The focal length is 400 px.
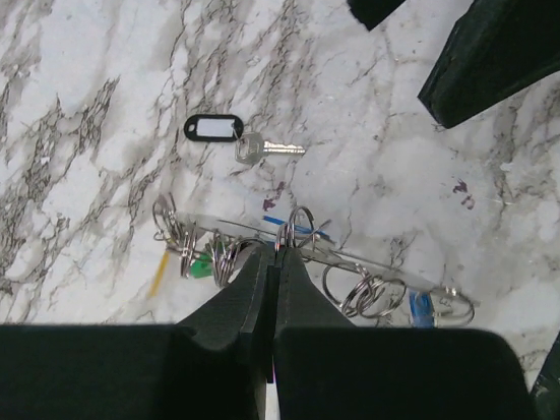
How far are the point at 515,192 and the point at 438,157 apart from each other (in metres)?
0.056

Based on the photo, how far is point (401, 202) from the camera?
0.276m

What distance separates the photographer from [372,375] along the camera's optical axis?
0.031m

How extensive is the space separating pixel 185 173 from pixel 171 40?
0.380ft

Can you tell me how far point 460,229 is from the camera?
266 millimetres

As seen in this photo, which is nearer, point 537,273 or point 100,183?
point 537,273

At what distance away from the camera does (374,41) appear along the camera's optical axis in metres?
0.297

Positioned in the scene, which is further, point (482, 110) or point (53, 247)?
point (53, 247)

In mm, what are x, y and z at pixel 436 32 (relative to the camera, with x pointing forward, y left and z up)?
(289, -116, 132)

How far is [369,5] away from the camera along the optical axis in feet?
0.453

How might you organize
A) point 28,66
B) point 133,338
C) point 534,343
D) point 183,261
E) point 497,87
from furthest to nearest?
point 28,66
point 183,261
point 534,343
point 497,87
point 133,338

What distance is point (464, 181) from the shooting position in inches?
10.61

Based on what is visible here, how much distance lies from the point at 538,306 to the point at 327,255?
0.140 meters

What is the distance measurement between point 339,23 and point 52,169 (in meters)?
0.262

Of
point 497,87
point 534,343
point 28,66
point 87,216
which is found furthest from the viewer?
point 28,66

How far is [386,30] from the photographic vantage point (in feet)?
0.973

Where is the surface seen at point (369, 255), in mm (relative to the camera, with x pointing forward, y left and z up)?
(275, -62, -32)

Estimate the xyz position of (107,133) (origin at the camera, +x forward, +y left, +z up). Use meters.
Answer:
(0.331, 0.141, 0.063)

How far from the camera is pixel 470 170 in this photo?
27.0cm

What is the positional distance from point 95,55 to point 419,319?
335mm

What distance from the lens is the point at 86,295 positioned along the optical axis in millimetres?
313

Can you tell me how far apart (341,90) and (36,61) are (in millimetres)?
272

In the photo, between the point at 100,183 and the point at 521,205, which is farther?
the point at 100,183
